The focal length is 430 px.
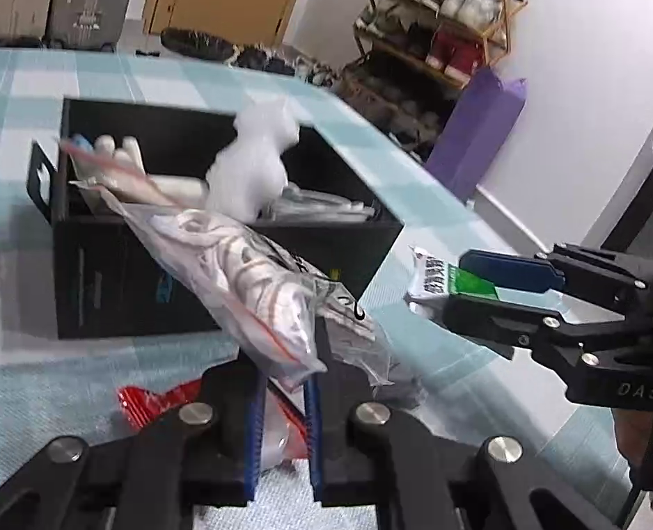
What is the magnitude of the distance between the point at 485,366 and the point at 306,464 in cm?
16.1

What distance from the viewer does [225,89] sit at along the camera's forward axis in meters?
0.50

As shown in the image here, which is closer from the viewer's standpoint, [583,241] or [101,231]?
[101,231]

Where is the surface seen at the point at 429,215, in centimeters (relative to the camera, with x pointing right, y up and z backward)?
(10.8, 5.0, -43.7)

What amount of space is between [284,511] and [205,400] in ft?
0.34

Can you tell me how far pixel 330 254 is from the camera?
0.22 metres

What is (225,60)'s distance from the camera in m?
1.16

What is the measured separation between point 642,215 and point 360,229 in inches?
75.73

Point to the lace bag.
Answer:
(241, 272)

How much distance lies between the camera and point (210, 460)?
0.07 metres

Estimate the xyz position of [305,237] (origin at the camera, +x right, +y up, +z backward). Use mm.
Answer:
(-10, 13, -200)

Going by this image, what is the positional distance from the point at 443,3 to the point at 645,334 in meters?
1.54

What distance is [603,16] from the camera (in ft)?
3.50

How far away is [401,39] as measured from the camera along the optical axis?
1.55 metres

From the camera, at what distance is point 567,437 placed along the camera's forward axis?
258 millimetres

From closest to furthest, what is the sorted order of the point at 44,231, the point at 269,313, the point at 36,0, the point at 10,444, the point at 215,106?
the point at 269,313 → the point at 10,444 → the point at 44,231 → the point at 215,106 → the point at 36,0

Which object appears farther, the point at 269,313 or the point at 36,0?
the point at 36,0

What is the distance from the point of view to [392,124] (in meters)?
1.74
